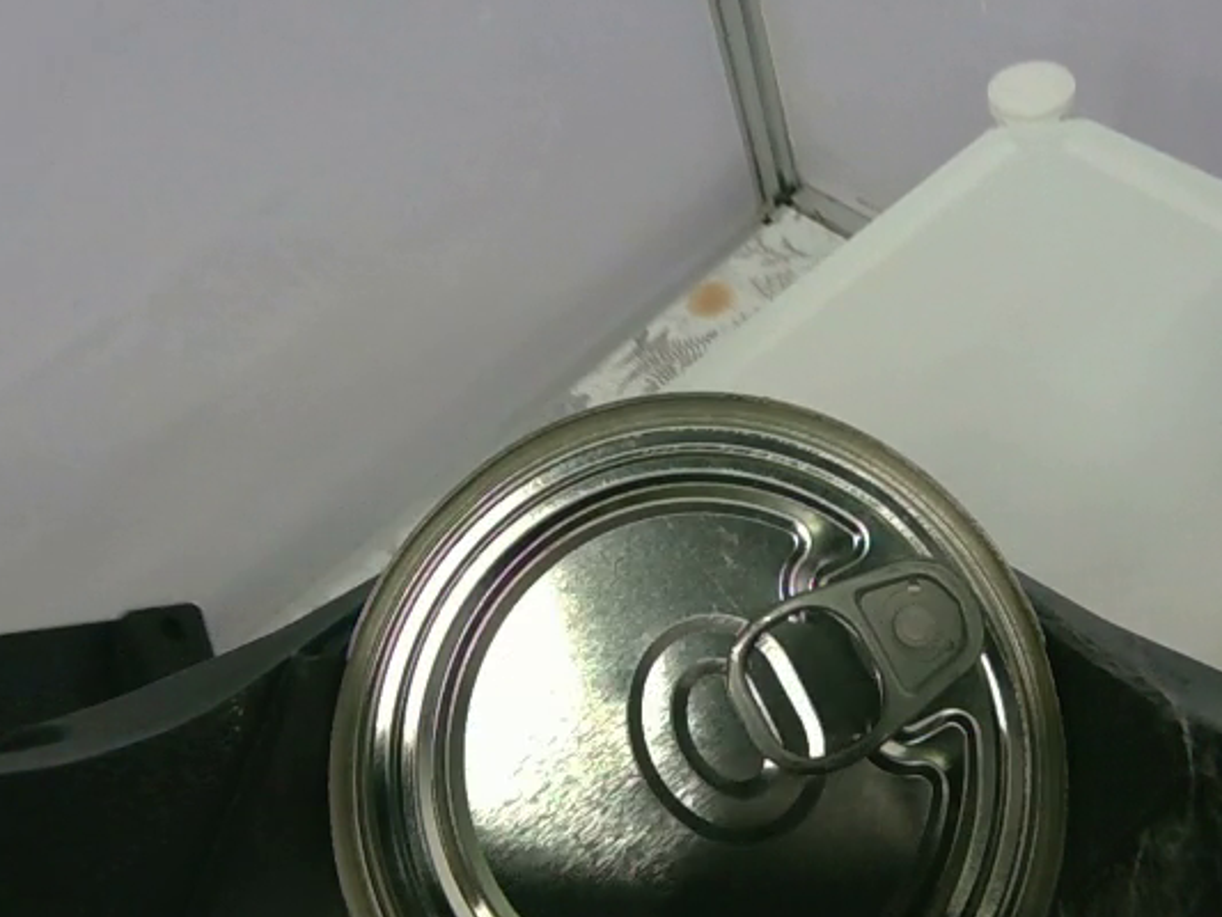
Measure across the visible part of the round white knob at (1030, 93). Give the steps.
Physical span ≈ 3.4 cm
Opposite edges: (989, 93), (1074, 93)
Span in the image = 1074 - 989 = 85 px
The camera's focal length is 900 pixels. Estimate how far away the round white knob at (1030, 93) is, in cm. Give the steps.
Depth = focal length · physical span / span in the image = 900 · 3.4 / 85 = 36.0 cm
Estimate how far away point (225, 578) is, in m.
0.718
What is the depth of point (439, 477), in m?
0.809
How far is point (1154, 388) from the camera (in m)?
0.303
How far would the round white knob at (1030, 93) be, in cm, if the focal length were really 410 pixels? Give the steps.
Depth = focal length · physical span / span in the image = 410 · 3.4 / 85 = 16.4 cm
